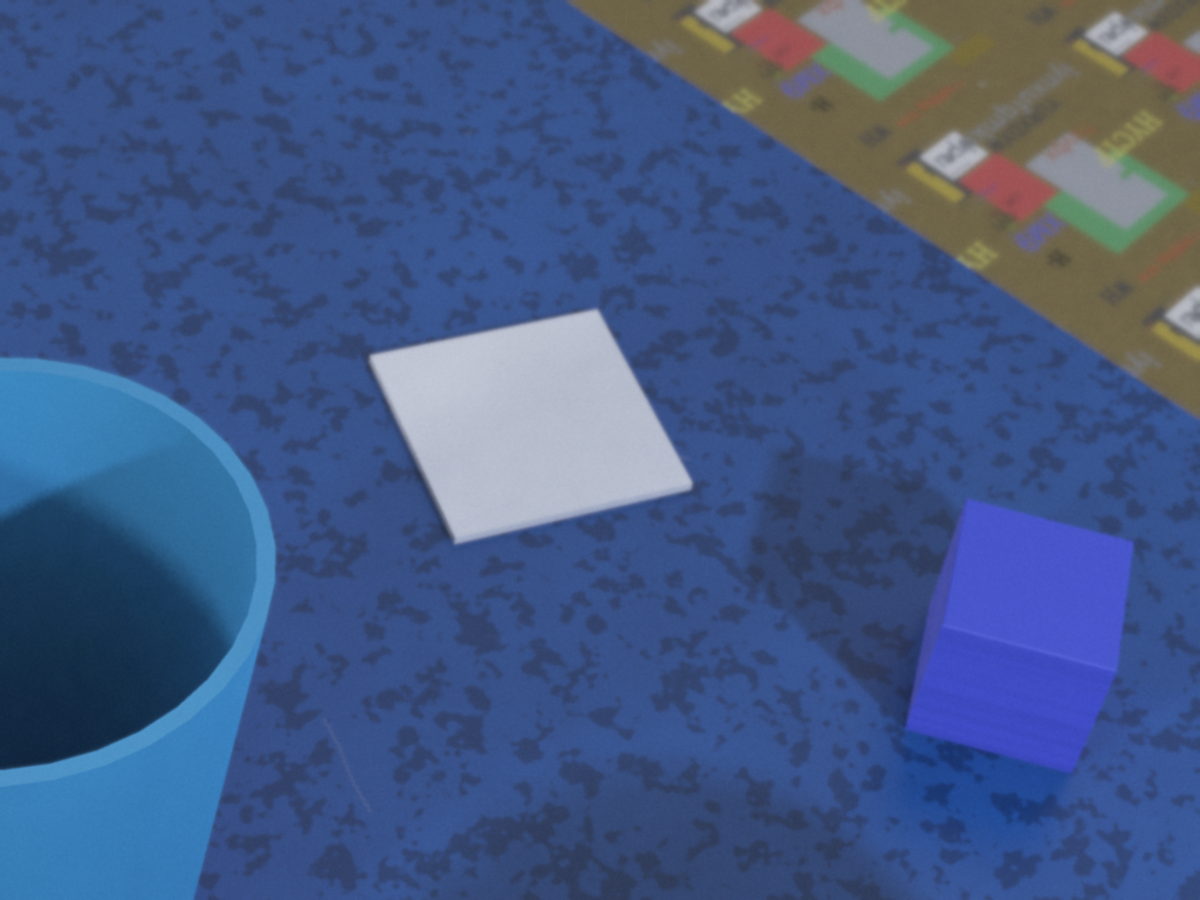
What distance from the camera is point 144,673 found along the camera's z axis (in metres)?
0.487

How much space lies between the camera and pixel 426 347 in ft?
1.995

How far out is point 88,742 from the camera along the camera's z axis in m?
0.507

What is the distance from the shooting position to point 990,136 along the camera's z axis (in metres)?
1.887

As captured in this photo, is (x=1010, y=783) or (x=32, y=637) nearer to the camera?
(x=32, y=637)

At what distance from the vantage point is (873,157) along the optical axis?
1.855 meters

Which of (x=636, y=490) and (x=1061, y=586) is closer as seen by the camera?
(x=1061, y=586)

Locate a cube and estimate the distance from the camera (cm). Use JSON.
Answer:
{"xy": [1021, 636], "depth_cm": 52.8}

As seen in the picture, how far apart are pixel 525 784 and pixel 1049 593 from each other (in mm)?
113

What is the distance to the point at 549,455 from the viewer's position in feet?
1.937

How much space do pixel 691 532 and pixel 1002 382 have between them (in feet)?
0.305

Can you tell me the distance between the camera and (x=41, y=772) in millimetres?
396

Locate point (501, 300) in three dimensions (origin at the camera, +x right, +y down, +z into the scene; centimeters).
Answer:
(-2.3, -3.5, 62.4)

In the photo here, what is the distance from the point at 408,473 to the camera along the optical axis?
1.918 feet

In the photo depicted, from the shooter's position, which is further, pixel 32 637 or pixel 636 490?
pixel 636 490

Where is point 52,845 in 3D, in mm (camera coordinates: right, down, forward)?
(-85, 62, 413)

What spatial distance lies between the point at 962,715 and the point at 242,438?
0.552 feet

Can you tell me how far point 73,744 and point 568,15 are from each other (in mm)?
272
